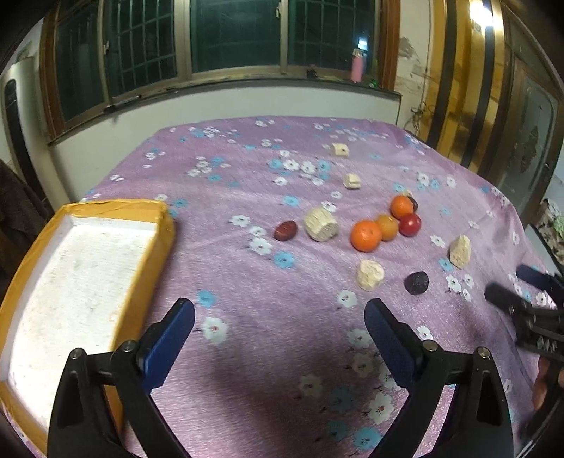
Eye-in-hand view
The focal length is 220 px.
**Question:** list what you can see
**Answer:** A flowered purple cloth, a yellow-edged white tray, small round fruit-like items, pale chunky pieces, black gripper fingers with blue parts, windows and a pink bottle.

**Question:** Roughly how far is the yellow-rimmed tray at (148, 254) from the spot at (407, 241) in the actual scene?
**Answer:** roughly 27.6 cm

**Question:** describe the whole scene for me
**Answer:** A table with a patterned cloth fills most of the view, with small items scattered towards its middle and far side and a shallow tray on the left. Black gripper fingers reach in from the bottom, and another dark robotic hand is at the right edge. Behind the table is a curved wall with a ledge, and striped yellow and black panels stand at the right.

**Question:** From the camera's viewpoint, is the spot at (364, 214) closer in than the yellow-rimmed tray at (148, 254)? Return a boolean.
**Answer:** False

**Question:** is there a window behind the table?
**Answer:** Yes, there are dark-paned windows along the back wall.

